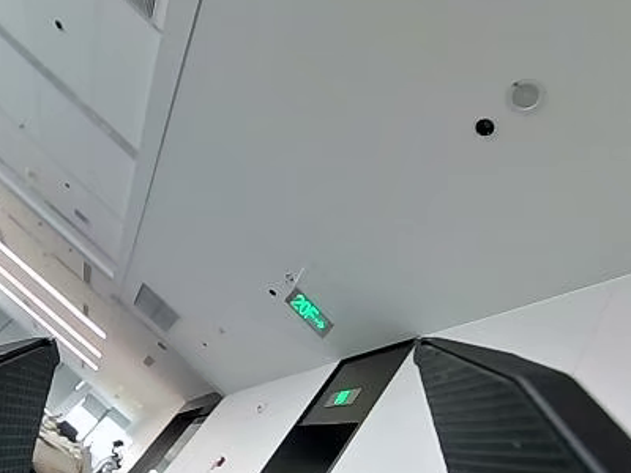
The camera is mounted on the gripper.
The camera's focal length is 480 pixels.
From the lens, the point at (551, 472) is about 0.063 metres away.
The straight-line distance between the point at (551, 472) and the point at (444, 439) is 0.031 metres.
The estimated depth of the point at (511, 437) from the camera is 0.071 metres.
